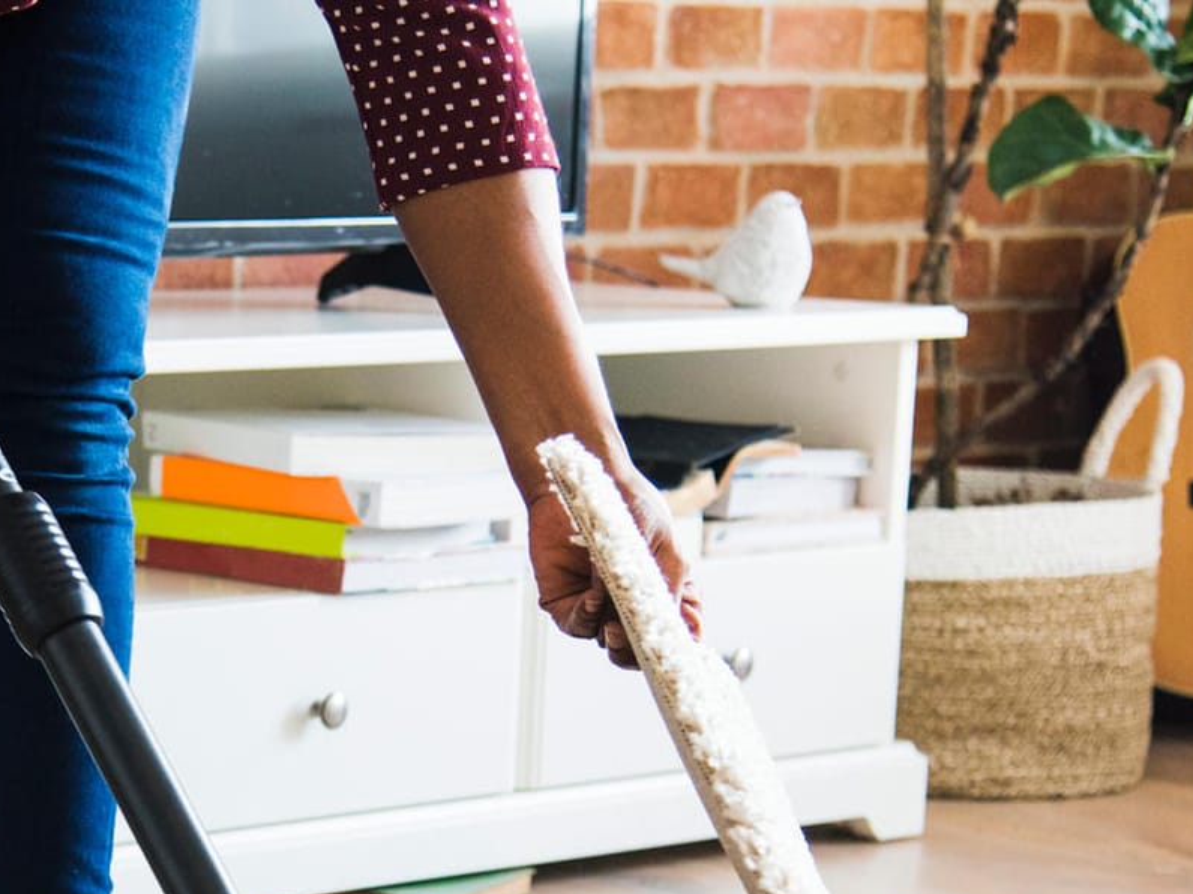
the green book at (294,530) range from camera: 3.6 metres
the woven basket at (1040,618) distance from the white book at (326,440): 0.9 metres
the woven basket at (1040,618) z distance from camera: 4.2 metres
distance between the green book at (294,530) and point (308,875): 0.3 metres
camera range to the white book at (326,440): 3.6 metres
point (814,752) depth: 4.0 metres
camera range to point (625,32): 4.5 metres
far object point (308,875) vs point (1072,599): Point (1072,599)
